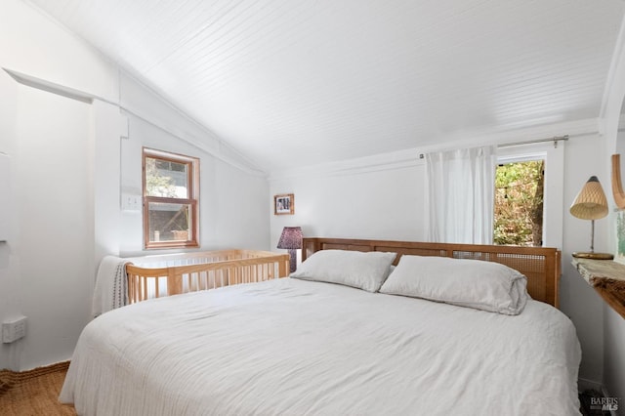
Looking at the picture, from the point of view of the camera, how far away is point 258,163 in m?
4.10

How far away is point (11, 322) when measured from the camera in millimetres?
2312

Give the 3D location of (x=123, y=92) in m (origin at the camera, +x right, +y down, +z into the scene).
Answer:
(-1.79, -1.09, 2.95)

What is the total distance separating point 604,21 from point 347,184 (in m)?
2.31

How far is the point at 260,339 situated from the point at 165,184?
8.51 ft

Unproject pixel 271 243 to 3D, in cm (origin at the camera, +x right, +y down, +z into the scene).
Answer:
(-56, 49, 430)

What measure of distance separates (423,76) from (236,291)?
1.98 meters

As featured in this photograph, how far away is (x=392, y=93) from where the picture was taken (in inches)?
93.7

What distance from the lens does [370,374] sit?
990 mm

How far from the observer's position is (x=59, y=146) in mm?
2598

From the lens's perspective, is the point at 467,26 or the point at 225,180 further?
the point at 225,180

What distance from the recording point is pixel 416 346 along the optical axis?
124cm

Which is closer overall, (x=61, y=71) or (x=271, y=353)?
(x=271, y=353)

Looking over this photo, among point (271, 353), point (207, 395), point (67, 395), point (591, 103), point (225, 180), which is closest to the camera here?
point (207, 395)

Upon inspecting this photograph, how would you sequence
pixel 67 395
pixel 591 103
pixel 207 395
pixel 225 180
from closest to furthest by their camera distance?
pixel 207 395
pixel 67 395
pixel 591 103
pixel 225 180

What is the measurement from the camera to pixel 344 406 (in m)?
0.82

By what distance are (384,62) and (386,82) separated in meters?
0.19

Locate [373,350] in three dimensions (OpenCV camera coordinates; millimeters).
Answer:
(233, 543, 1192)

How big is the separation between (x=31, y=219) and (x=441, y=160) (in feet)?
11.1

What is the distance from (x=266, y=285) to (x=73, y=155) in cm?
201

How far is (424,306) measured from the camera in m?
1.84

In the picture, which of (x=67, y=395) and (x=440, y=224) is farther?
(x=440, y=224)

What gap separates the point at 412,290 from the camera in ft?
6.66
